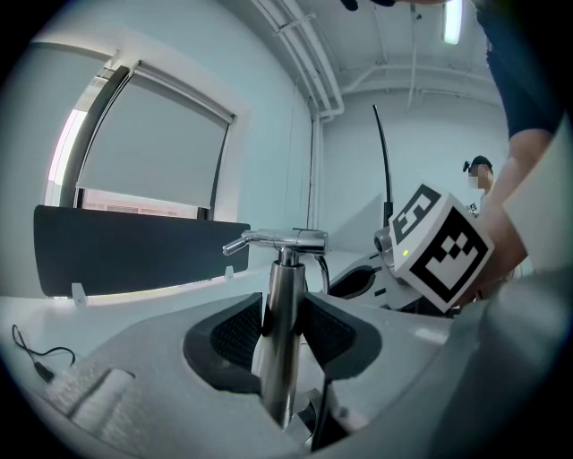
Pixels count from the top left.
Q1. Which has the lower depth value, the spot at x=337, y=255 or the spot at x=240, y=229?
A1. spot at x=240, y=229

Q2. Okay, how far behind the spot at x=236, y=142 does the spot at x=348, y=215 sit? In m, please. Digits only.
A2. 0.896

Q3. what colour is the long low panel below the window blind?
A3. dark grey

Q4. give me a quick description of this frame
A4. A fisheye wrist view of a white-walled room with a window and blind, two dark gripper fingers around a shiny metal faucet-like fixture, and a person's arm near a cube with black and white markers on the right.

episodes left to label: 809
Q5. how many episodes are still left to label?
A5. There are 809 episodes left to label.

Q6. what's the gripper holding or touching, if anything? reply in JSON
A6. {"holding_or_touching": "shiny metal faucet-like fixture"}

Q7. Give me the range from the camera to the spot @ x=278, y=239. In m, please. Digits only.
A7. 0.093

